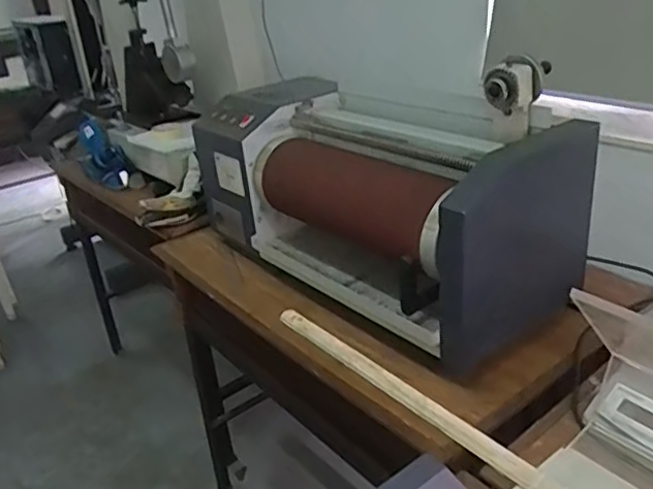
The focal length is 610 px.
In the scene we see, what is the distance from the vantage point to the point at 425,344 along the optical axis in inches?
36.23

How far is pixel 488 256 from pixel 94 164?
154.7cm

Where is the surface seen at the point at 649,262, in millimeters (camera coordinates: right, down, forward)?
(808, 45, 1537)

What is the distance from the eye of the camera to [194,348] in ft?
5.483

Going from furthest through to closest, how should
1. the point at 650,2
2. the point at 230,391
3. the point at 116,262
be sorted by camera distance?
1. the point at 116,262
2. the point at 230,391
3. the point at 650,2

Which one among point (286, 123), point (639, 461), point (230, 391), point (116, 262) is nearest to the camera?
point (639, 461)

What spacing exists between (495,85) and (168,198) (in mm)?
882

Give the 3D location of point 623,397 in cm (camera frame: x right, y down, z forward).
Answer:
(38.0, 19.6, 78.5)

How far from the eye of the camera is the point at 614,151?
1.474 meters

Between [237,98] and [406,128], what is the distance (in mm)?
409

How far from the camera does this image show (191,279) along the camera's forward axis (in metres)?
1.307

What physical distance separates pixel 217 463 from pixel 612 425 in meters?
1.228

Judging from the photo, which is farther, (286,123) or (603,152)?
(603,152)

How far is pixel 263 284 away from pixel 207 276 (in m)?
0.154

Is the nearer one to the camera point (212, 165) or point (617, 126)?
point (212, 165)

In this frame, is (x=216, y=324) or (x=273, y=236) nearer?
(x=273, y=236)

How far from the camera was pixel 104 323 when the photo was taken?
248.3cm

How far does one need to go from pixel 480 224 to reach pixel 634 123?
0.978 metres

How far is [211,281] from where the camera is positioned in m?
1.267

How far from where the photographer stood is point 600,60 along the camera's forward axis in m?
1.511

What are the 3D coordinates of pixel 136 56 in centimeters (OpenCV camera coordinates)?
(-63.5, -63.2, 205.8)

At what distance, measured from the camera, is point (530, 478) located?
1.373 ft

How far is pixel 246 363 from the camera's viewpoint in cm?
172.3
